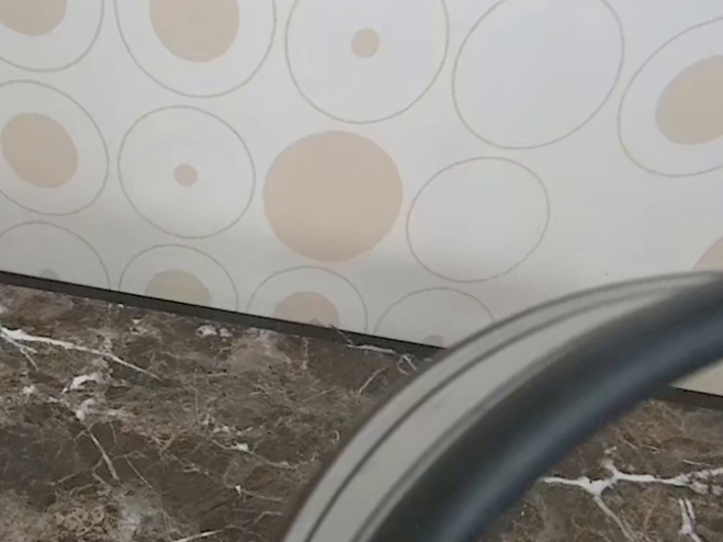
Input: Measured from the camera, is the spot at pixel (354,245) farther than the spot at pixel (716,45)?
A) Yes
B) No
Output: A
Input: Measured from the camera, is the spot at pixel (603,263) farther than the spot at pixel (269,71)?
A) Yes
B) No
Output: A
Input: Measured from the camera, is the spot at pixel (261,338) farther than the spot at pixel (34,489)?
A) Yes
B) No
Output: A
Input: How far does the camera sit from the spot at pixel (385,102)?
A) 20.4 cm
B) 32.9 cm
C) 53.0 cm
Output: C
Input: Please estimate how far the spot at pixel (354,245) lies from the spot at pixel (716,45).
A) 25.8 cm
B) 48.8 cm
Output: A
